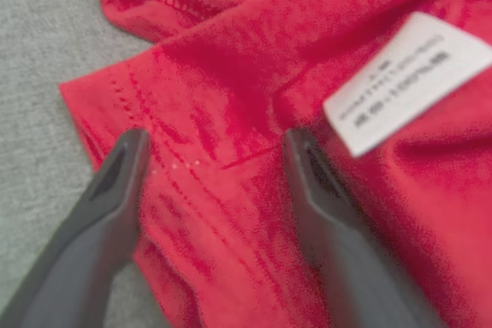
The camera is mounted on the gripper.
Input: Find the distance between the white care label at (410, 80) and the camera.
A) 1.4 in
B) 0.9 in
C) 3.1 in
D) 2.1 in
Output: C
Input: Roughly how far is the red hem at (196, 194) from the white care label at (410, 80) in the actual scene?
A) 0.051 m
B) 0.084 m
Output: A
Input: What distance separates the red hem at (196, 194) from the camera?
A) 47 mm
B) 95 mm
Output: B
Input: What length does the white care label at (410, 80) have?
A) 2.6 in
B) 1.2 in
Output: B
